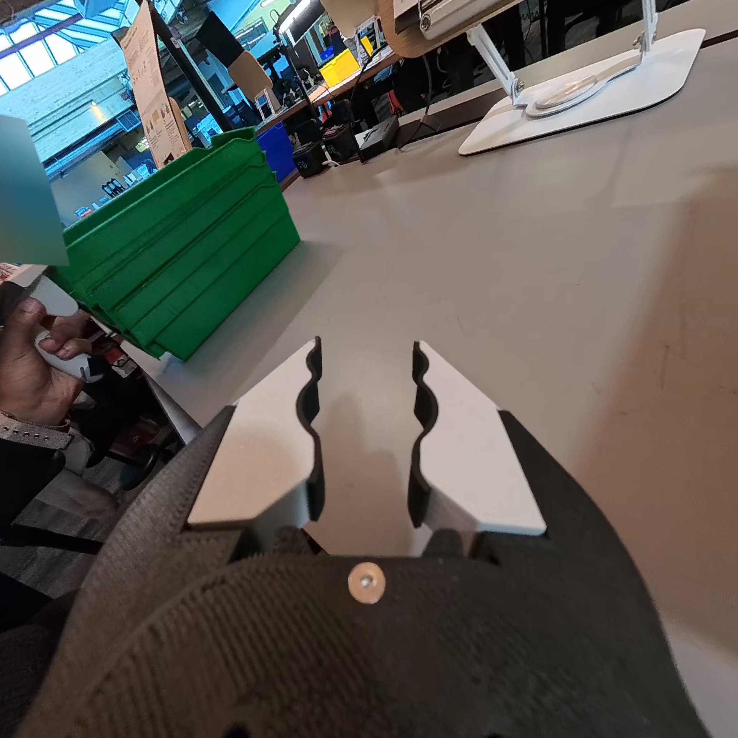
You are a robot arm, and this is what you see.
What's the distance from my viewpoint to pixel (122, 148)? Report lengths in cm. Digits only.
490.8
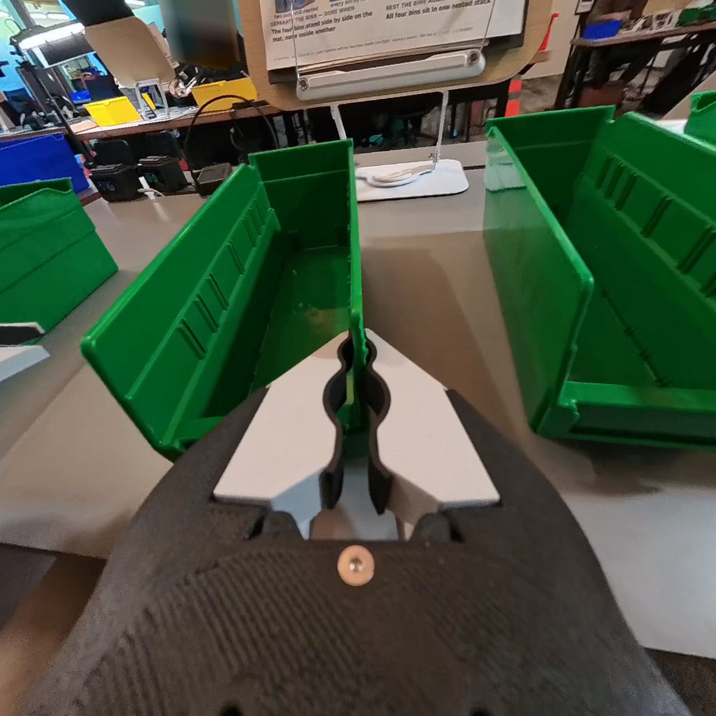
What's the distance from my viewpoint to pixel (687, 317)? Report lengths in cm. Digits only.
16.9
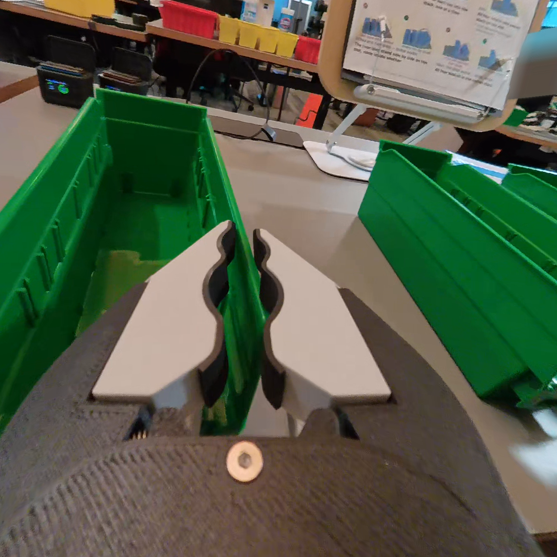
What's the distance from my viewpoint to pixel (127, 399)? Report lengths in cm. Digits only.
6.3
